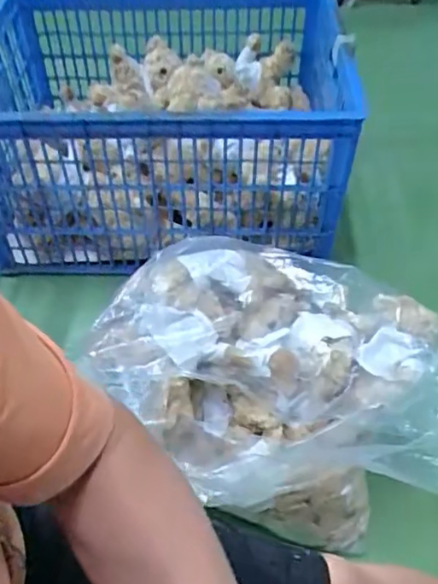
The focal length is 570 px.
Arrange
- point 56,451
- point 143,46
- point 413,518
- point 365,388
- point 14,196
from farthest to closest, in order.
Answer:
point 143,46 → point 14,196 → point 413,518 → point 365,388 → point 56,451

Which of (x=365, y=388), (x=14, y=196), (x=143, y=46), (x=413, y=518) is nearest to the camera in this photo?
(x=365, y=388)

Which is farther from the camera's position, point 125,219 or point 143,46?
point 143,46

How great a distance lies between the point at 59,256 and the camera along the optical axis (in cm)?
135.3

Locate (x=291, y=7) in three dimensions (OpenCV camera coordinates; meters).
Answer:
(0.166, -0.652, 1.325)

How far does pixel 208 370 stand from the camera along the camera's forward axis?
896 millimetres

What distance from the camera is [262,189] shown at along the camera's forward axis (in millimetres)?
1213

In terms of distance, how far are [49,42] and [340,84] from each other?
2.484 feet

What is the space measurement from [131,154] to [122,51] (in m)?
0.43

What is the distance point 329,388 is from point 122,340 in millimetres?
329

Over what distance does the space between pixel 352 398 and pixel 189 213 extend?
0.57 meters

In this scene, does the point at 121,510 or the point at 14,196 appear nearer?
the point at 121,510

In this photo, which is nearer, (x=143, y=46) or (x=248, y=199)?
(x=248, y=199)

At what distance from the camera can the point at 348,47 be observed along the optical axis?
124.2cm

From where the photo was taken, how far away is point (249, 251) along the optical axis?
1006 mm

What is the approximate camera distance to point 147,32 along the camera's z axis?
4.543 ft

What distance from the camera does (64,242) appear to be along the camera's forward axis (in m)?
1.32

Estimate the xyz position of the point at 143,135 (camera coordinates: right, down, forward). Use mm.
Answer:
(-146, -301, 1100)

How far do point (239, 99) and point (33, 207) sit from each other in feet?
1.67

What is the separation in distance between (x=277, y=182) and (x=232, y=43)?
0.52 meters

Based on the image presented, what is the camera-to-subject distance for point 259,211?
127.0cm

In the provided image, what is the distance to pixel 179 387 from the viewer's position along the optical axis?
2.877ft

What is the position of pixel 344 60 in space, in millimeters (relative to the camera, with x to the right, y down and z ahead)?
(284, -524, 1308)
